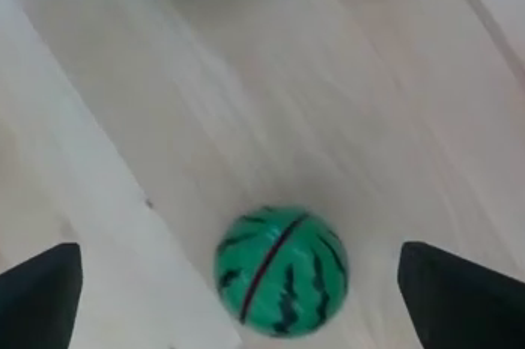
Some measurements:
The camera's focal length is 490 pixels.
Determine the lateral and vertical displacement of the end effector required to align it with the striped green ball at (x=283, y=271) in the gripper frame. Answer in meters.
To line the gripper up with the striped green ball at (x=283, y=271) in its own frame, it should move 0.023 m to the right and 0.046 m down.
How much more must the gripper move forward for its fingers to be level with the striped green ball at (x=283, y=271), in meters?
Close to 0.077 m.
